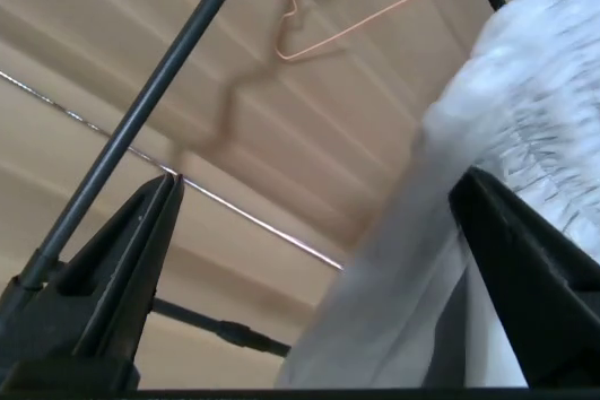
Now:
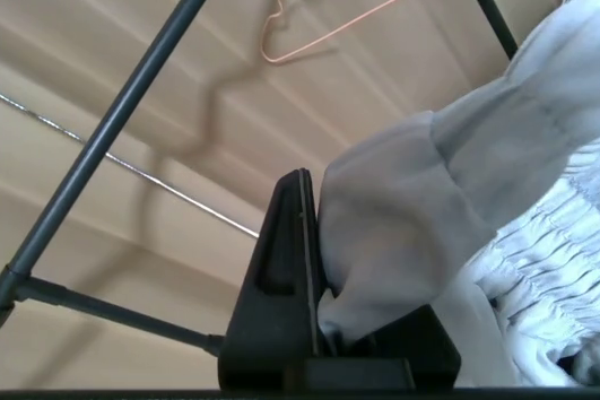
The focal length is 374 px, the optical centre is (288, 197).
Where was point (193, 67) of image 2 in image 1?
[211, 66]
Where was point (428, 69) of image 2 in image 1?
[439, 68]
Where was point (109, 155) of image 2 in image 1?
[129, 147]
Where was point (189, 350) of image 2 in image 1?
[201, 334]
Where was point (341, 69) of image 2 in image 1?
[353, 68]
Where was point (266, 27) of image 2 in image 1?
[280, 26]
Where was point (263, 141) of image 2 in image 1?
[276, 138]
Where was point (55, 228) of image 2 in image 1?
[82, 216]
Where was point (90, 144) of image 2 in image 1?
[115, 137]
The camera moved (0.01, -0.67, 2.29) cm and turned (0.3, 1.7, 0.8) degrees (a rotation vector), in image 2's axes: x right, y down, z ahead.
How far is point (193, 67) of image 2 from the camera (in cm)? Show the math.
Same point in image 1: (211, 66)
Lens distortion: small
Corrected for the turn = (211, 66) rotated by (-0.3, -1.7, -0.8) degrees = (198, 69)
Parallax in x = 198 - 193 = 5 px, too small to triangulate
Depth ≈ 61.1 cm
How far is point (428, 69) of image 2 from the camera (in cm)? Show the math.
Same point in image 1: (439, 68)
Lens distortion: small
Corrected for the turn = (439, 68) rotated by (-0.3, -1.7, -0.8) degrees = (424, 70)
Parallax in x = 424 - 428 = -4 px, too small to triangulate
Depth ≈ 85.6 cm
